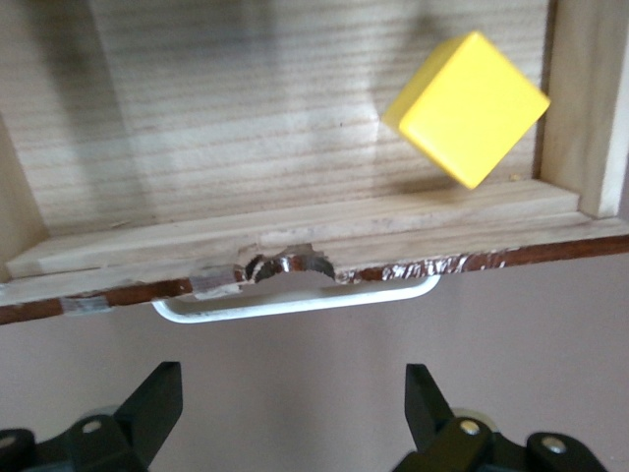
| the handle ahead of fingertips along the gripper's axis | 6 cm |
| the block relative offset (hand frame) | Right 8 cm, then up 12 cm, then forward 1 cm |
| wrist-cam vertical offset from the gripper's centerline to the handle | Up 2 cm |
